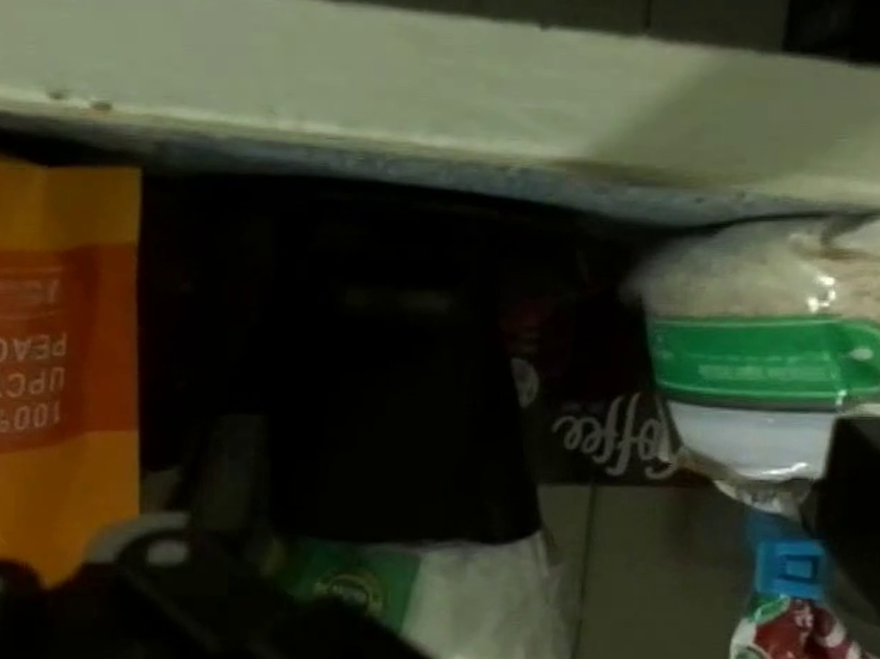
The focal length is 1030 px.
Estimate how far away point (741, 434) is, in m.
0.232
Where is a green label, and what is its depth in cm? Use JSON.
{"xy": [800, 359], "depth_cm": 21.4}
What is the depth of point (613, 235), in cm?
30.7
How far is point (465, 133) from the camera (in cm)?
17.1
